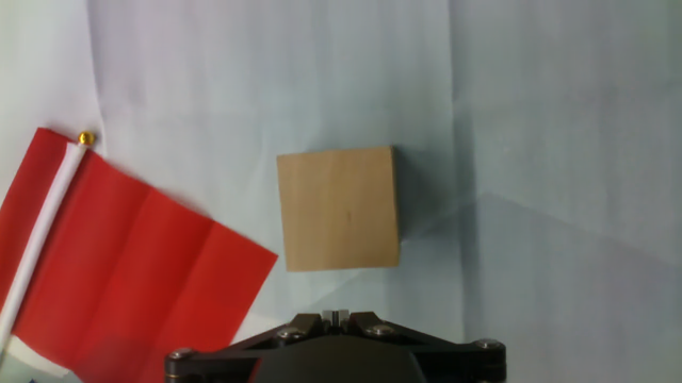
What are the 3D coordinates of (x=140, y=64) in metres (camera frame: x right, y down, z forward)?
(-0.127, -0.076, 0.301)

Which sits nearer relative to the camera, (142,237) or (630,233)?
(630,233)

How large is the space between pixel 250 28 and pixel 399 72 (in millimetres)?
94

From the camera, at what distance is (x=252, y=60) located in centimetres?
29.5

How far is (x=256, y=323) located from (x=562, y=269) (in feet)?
0.631

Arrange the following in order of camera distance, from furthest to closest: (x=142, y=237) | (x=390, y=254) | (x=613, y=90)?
(x=142, y=237) > (x=613, y=90) > (x=390, y=254)

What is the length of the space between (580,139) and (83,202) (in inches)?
12.17

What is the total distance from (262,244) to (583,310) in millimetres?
200

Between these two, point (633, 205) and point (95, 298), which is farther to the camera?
point (95, 298)

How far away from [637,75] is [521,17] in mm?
74

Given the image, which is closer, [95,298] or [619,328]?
[619,328]

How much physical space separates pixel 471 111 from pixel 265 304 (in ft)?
0.577

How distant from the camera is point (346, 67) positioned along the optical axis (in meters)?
0.291

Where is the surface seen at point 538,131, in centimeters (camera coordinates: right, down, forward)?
(11.4, -3.3, 28.4)

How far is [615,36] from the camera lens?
0.276 m

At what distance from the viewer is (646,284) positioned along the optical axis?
0.286 m

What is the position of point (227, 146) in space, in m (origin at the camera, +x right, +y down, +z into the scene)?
(-0.073, -0.026, 0.301)

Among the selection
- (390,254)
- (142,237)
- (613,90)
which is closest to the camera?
(390,254)

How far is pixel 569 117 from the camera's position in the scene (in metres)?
0.282

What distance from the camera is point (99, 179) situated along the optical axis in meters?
0.309

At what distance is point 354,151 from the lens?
238mm

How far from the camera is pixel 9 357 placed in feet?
1.073

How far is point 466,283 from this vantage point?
0.972ft
